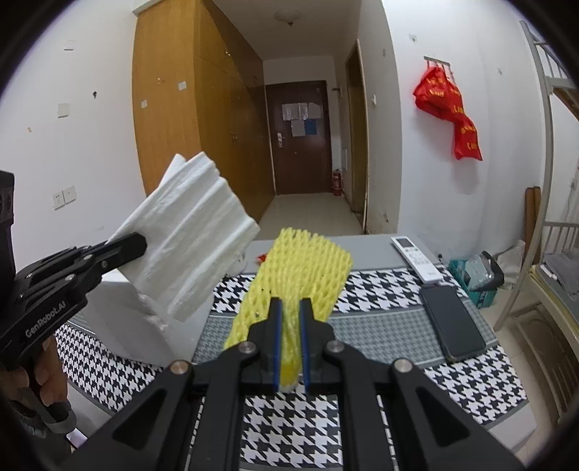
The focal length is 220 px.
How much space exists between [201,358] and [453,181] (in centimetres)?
156.9

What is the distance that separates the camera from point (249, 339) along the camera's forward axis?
0.089 metres

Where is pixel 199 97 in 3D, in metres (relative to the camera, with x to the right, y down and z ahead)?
(-0.615, -1.017, 1.169)

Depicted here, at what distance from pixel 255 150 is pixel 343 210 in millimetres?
1428

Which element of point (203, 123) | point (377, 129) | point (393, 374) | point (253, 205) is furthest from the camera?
point (253, 205)

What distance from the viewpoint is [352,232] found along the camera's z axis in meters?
2.334

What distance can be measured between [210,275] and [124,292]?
11.0cm

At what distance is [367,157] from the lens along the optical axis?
6.104ft

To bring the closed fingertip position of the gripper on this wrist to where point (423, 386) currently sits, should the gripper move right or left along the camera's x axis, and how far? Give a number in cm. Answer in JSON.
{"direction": "right", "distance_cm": 4.3}

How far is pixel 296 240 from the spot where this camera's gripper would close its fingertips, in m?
0.057

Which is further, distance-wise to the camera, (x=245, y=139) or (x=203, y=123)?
(x=245, y=139)

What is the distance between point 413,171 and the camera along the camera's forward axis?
1131 mm

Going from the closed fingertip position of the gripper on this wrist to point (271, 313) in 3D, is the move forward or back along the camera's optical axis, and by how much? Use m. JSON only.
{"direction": "back", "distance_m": 0.027}

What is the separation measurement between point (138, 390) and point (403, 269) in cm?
53.2

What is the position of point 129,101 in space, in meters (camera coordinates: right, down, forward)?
(-1.215, -1.098, 1.064)

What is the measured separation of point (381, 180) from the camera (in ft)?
5.133

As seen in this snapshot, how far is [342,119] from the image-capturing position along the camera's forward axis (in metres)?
2.820

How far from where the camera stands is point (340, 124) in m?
3.114

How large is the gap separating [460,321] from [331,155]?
370.0cm

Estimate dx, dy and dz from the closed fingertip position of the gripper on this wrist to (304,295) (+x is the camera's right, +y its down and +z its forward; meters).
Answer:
(0.008, -0.007, 0.002)

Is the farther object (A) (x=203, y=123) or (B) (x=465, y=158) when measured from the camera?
(A) (x=203, y=123)

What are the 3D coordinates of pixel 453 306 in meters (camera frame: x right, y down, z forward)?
(0.276, 0.100, 0.290)

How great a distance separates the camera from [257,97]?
2697 mm

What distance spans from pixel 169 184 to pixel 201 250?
0.062 m

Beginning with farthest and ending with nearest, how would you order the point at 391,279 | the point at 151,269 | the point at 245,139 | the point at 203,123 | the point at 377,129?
the point at 245,139 > the point at 377,129 > the point at 203,123 > the point at 391,279 > the point at 151,269

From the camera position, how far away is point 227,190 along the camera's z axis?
0.593 feet

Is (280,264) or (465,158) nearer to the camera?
(280,264)
